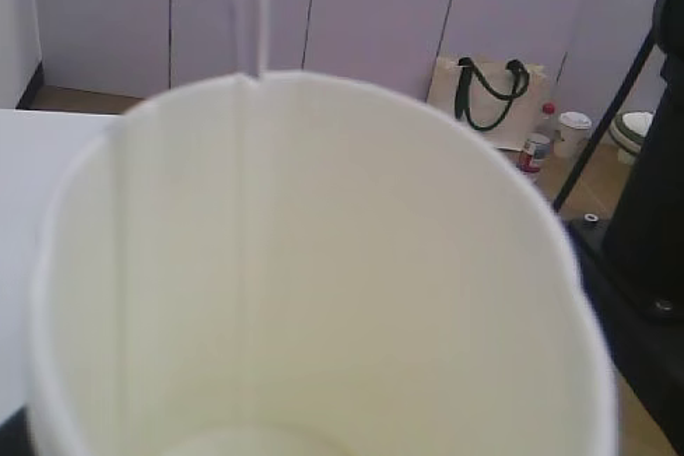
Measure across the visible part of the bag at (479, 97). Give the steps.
True size: about 36.4 cm
Edge pixels: (432, 86), (539, 111)
Apparent size = sqrt((539 - 432)^2 + (111 - 86)^2) = 110 px
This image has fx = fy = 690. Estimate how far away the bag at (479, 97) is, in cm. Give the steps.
Distance = focal length * true size / apparent size = 690 * 36.4 / 110 = 228.3 cm
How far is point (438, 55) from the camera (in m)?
2.108
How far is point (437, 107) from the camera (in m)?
2.192
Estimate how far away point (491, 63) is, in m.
2.138
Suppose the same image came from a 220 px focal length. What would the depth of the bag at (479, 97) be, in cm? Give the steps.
Distance = focal length * true size / apparent size = 220 * 36.4 / 110 = 72.8 cm
